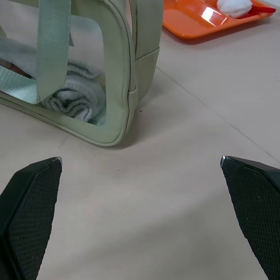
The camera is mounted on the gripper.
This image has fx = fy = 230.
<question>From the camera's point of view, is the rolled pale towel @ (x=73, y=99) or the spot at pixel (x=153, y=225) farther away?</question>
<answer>The rolled pale towel @ (x=73, y=99).</answer>
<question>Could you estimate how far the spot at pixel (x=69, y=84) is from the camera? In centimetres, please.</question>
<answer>22.1 cm.</answer>
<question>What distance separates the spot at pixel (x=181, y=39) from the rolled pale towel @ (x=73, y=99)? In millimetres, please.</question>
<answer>262 mm.</answer>
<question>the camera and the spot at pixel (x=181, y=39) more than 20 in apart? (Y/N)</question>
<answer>N.</answer>
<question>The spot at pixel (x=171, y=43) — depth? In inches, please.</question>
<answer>15.4 in.</answer>
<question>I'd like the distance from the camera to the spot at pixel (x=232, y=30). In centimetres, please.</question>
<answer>44.5 cm.</answer>
